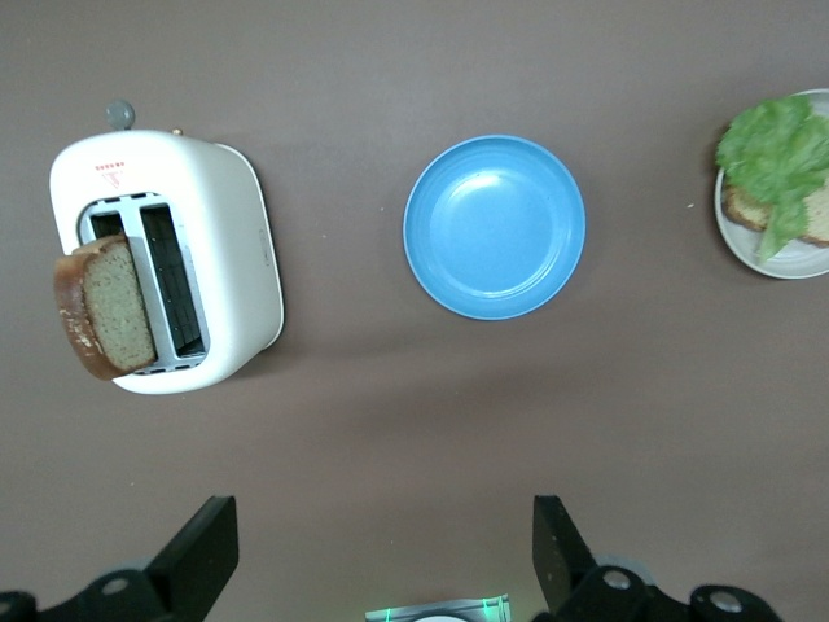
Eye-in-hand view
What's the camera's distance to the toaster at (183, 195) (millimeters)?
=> 405 millimeters
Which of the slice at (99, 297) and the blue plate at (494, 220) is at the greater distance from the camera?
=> The blue plate
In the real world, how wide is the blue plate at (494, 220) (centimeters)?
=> 19.9 centimeters
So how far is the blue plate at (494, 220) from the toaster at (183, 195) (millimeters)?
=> 318 millimeters
